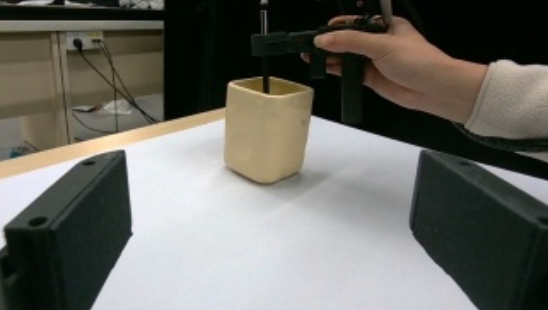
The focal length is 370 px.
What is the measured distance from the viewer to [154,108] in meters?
1.87

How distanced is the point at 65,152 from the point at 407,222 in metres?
0.45

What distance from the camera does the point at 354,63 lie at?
0.41 metres

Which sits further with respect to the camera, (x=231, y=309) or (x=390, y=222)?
(x=390, y=222)

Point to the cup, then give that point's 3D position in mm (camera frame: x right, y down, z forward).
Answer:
(268,130), at (-6, -27, 406)

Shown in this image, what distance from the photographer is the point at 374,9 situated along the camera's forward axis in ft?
1.24

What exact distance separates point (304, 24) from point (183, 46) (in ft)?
1.69

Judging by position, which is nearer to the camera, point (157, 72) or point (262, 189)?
point (262, 189)

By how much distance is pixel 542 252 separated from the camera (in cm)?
7.1

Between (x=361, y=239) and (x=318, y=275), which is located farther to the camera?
(x=361, y=239)

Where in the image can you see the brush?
(263, 26)

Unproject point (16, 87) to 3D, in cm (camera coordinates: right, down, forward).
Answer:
(-104.3, -27.2, 139.2)

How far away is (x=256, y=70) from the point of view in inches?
56.51

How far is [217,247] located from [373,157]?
0.32 meters

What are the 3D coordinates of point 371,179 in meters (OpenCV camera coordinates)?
(0.125, 0.032, 0.493)

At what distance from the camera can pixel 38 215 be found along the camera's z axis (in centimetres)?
6.2

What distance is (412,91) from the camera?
1.266ft

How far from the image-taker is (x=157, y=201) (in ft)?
1.24

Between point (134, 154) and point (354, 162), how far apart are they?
30.5 cm
